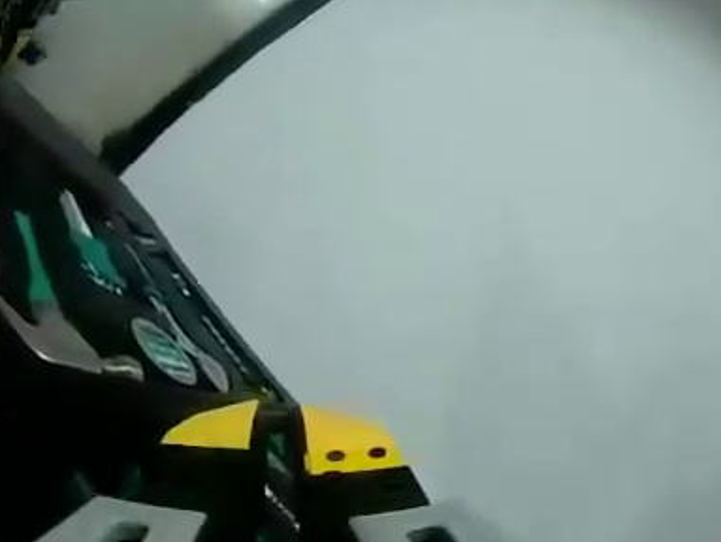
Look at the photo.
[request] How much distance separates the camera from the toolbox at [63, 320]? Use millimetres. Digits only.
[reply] 138
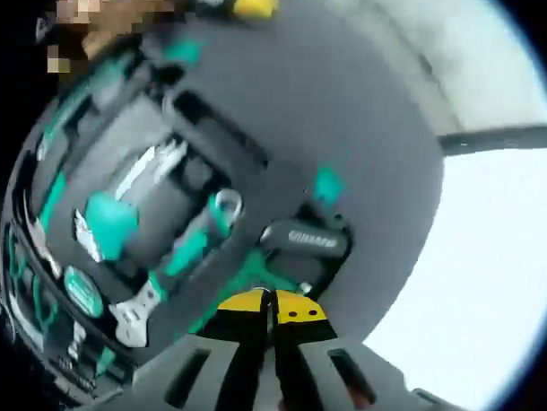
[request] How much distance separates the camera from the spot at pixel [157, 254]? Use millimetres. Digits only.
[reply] 127
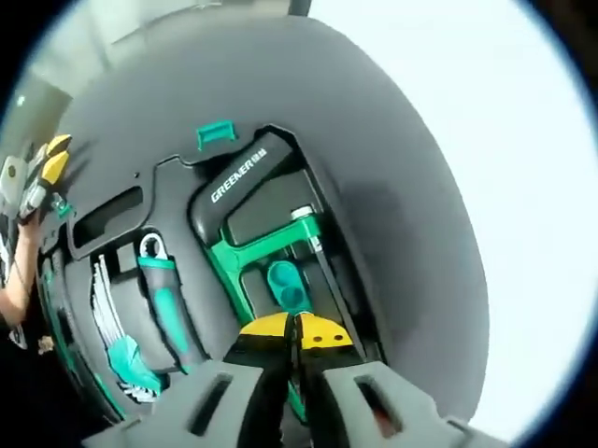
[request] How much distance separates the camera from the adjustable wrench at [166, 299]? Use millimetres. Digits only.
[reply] 104
